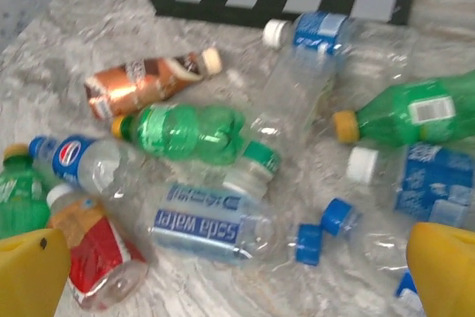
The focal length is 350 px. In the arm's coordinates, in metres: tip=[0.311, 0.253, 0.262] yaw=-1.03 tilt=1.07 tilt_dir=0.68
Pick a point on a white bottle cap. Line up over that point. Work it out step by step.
White bottle cap: at (363, 158)
Spot straight below the gripper: (312, 316)
Offset right in the picture ≈ 0.062 m
Offset up in the picture ≈ 0.110 m
Picture right, in the arm's axes = (cos(yaw), sin(yaw)) = (cos(-1.03), sin(-1.03)) = (0.515, -0.857)
Picture up, in the arm's axes = (-sin(yaw), cos(yaw)) = (0.857, 0.515)
Move = offset right × picture right + offset up × picture up = 0.062 × (0.515, -0.857) + 0.110 × (0.857, 0.515) = (0.126, 0.004) m
Goal = tip + move = (0.311, 0.253) + (0.126, 0.004) = (0.437, 0.257) m
Length of the move = √(0.126² + 0.004²) = 0.126 m
Lined up before moving (within 0.02 m)? 0.126 ≥ 0.02, so no
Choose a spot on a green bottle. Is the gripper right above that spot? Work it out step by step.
Green bottle: at (16, 200)
Spot straight below the gripper: (312, 316)
Offset right in the picture ≈ -0.279 m
Offset up in the picture ≈ 0.108 m
Picture right, in the arm's axes = (cos(yaw), sin(yaw)) = (cos(-1.03), sin(-1.03)) = (0.515, -0.857)
Picture up, in the arm's axes = (-sin(yaw), cos(yaw)) = (0.857, 0.515)
Move = offset right × picture right + offset up × picture up = -0.279 × (0.515, -0.857) + 0.108 × (0.857, 0.515) = (-0.051, 0.295) m
Goal = tip + move = (0.311, 0.253) + (-0.051, 0.295) = (0.260, 0.548) m
Length of the move = √((-0.051)² + 0.295²) = 0.299 m
Lined up (within 0.02 m)? 0.299 ≥ 0.02, so no
